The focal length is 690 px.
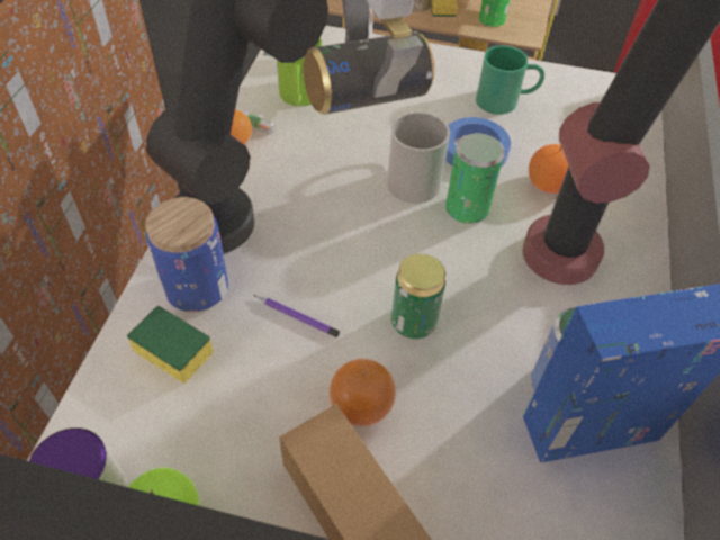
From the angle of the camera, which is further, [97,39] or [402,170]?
[97,39]

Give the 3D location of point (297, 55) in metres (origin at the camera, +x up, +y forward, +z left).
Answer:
(0.243, 0.778, 0.071)

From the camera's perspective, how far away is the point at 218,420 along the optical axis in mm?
804

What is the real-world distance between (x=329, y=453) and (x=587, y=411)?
265 millimetres

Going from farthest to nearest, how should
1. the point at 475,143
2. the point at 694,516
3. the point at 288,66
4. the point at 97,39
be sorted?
the point at 97,39, the point at 288,66, the point at 475,143, the point at 694,516

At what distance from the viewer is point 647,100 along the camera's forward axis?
2.375 ft

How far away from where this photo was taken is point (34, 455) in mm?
657

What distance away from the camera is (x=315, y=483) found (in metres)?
0.68

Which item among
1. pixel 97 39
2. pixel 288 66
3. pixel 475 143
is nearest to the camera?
pixel 475 143

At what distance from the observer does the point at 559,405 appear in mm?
705

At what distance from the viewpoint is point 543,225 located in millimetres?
963

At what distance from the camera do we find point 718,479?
2.258 feet

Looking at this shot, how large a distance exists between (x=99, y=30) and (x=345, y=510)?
101.8cm

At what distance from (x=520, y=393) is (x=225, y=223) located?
1.481 ft

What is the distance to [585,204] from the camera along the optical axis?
33.38 inches

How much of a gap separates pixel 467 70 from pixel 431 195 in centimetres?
33.9

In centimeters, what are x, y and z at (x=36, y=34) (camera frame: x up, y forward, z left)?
(37.7, 109.5, 51.7)

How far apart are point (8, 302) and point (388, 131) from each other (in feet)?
2.31

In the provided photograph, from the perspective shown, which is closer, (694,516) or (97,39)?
(694,516)

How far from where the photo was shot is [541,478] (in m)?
0.77

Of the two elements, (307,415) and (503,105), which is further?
(503,105)

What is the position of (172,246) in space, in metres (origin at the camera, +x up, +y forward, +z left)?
(0.027, 0.791, 0.216)

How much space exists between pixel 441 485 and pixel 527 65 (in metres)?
0.69
